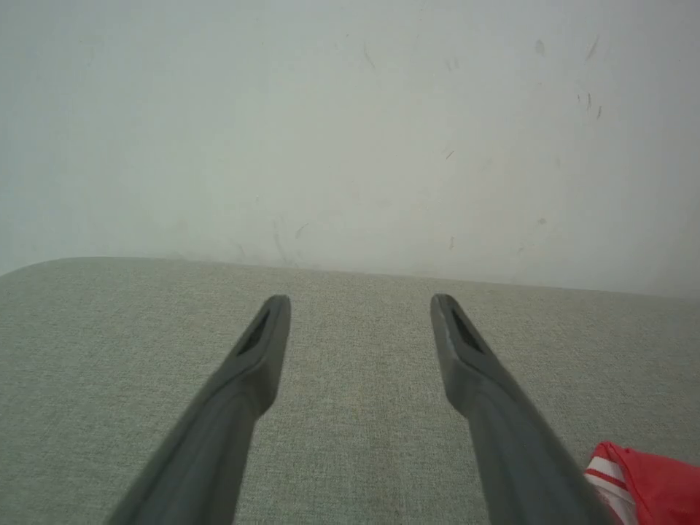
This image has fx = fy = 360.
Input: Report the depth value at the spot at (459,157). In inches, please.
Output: 18.3 inches.
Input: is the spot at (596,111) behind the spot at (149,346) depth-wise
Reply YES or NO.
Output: YES.
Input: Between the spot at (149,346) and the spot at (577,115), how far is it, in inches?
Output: 20.5 inches.
